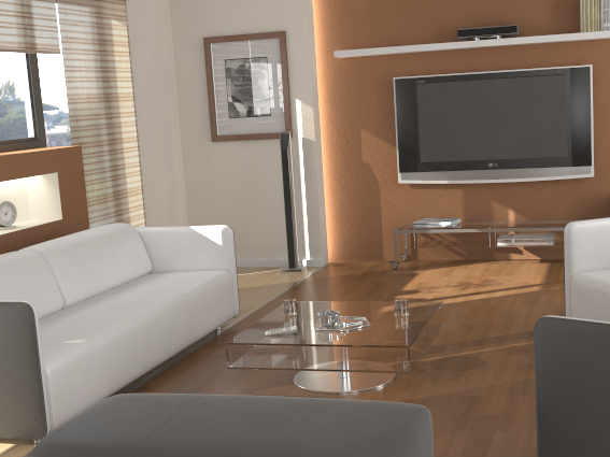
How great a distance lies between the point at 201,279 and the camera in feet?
19.1

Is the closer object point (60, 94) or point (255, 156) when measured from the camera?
point (60, 94)

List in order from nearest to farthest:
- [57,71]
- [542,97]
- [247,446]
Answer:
[247,446] < [57,71] < [542,97]

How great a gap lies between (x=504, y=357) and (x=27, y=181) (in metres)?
3.40

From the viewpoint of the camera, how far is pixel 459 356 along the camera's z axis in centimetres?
514

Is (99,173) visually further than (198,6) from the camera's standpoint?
No

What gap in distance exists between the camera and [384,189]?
26.8 feet

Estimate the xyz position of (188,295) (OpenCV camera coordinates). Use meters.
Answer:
(-0.67, 0.38, 5.49)

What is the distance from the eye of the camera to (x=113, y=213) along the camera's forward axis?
7.23m

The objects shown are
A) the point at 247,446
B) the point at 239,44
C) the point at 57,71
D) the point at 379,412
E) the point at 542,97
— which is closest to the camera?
the point at 247,446

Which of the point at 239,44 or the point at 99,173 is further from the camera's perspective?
the point at 239,44

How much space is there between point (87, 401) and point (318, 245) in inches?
156

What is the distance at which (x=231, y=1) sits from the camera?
808 centimetres

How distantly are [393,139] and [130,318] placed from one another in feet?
12.4

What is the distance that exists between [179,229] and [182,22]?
2.72 meters

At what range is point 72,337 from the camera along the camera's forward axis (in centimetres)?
455

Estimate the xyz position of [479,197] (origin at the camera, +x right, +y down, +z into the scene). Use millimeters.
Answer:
(1455, -260, 7925)

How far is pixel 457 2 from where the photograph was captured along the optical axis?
775cm

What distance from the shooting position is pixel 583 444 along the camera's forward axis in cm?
316

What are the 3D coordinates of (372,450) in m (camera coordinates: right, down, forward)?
(0.21, 0.69, 2.97)

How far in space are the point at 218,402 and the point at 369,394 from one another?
1.27 metres

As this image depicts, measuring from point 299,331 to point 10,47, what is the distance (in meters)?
2.81

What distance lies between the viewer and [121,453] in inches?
124
